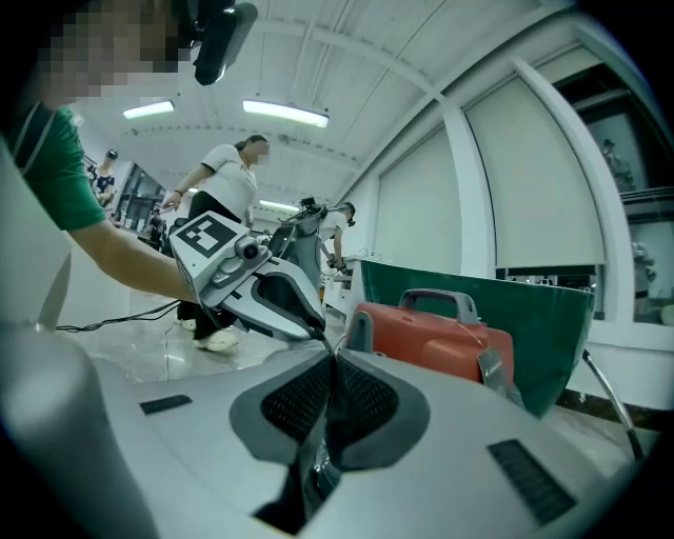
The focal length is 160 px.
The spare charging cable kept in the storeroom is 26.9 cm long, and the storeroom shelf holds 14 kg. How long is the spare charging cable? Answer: The spare charging cable is 26.9 cm long.
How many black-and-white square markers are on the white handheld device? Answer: One
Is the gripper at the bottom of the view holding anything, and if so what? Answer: Nothing clearly visible
Depth reading at the green panel at column 479, row 295? Answer: Estimated at 0.4 m.
Please tell me the depth of pixel column 338, row 151 as seen from the camera. Answer: I'd say 2.5 m.
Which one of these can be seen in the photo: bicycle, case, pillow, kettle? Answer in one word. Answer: Case
